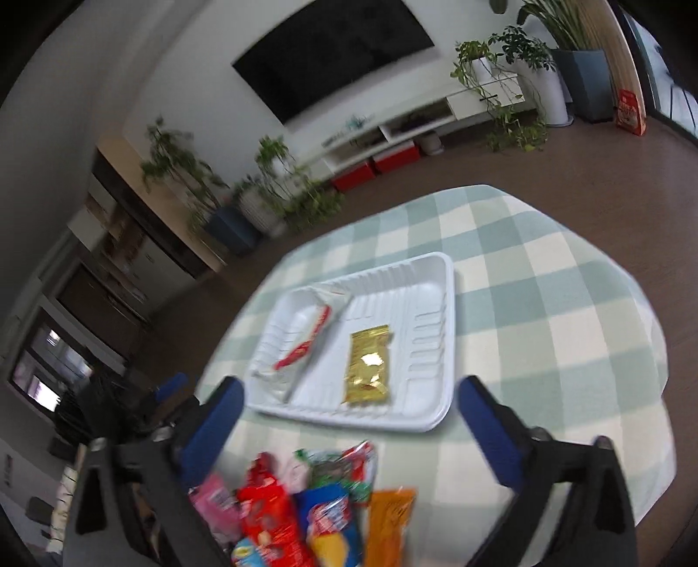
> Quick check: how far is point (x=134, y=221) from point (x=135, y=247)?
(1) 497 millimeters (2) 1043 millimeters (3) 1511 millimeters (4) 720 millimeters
(1) 497 millimeters
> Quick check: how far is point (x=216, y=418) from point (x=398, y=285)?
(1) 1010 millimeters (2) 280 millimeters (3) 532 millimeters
(2) 280 millimeters
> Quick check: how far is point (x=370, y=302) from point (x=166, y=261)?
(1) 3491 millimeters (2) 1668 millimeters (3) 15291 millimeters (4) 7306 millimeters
(1) 3491 millimeters
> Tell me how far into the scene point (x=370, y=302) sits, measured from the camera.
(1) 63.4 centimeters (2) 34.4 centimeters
(2) 34.4 centimeters
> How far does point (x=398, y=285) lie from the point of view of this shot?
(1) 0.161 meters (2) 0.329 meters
(2) 0.329 meters
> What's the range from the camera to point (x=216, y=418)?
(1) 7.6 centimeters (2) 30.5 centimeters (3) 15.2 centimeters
(1) 7.6 centimeters
